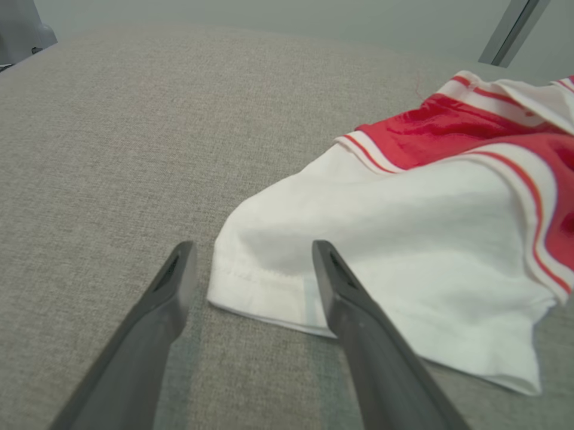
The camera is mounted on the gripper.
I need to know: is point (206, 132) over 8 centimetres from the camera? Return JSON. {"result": true}
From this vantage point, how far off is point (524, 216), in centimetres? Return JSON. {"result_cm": 12.4}
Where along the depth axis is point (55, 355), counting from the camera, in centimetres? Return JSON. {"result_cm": 9.4}
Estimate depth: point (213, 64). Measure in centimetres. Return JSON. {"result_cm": 24.7}
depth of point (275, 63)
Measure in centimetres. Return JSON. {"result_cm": 25.7}
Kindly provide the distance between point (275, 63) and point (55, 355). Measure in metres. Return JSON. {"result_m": 0.255}
